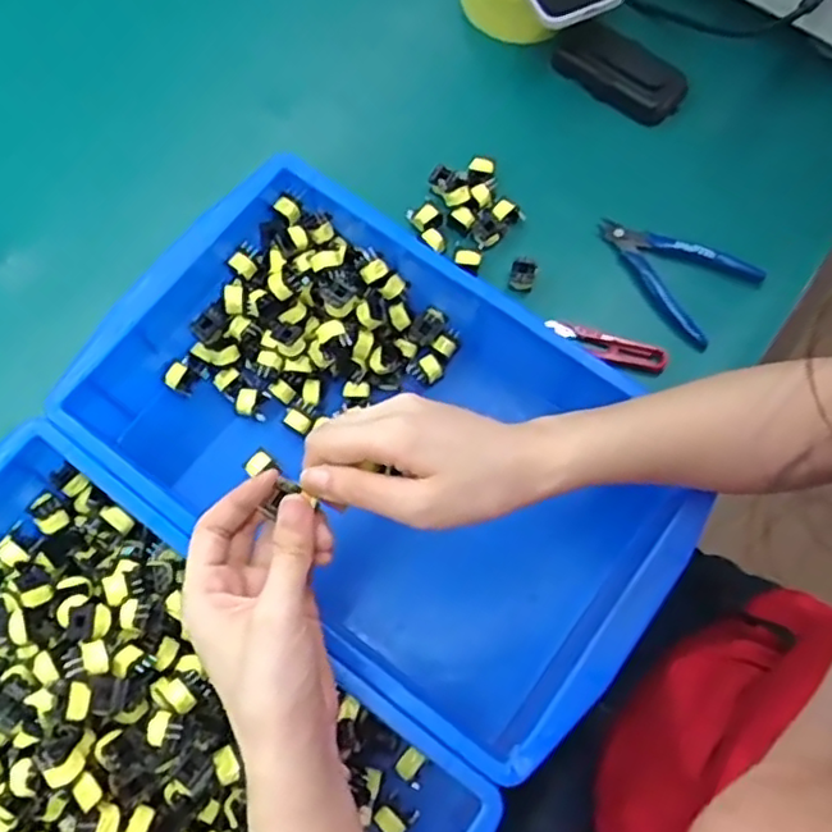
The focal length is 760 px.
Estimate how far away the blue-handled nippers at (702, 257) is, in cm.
59.1
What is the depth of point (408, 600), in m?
0.456
